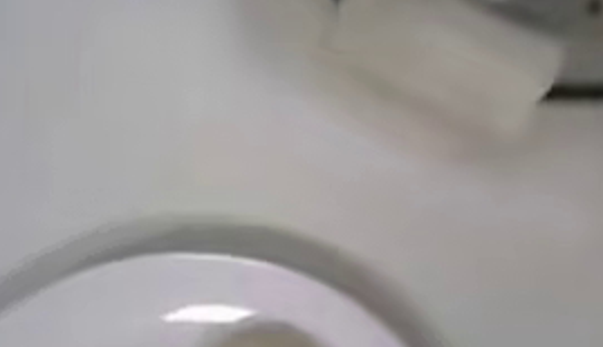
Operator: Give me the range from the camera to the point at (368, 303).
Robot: 42.1 centimetres.
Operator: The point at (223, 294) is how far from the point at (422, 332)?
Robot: 11.7 centimetres.
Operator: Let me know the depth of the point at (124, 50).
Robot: 44.2 centimetres.
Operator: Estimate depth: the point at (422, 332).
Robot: 42.0 centimetres.
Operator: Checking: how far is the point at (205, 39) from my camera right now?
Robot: 44.7 centimetres.
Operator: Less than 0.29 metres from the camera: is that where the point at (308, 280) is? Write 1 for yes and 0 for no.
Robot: 0
